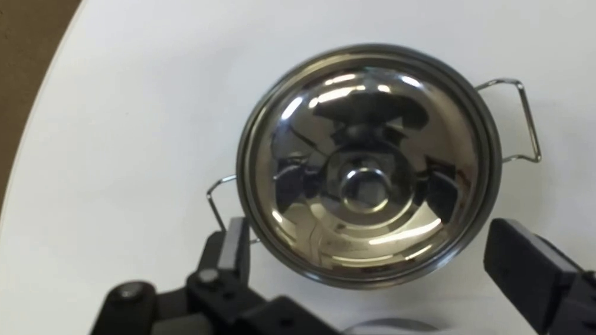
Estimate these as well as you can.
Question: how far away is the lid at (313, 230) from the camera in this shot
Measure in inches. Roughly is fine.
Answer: 7 in.

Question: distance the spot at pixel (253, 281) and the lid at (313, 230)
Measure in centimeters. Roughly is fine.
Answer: 8 cm.

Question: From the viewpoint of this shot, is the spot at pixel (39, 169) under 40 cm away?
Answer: Yes.

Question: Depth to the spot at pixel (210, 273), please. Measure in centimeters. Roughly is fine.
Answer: 11 cm.

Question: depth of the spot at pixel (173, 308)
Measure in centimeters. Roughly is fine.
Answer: 11 cm.

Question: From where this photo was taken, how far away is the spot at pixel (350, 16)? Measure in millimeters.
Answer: 196 mm.

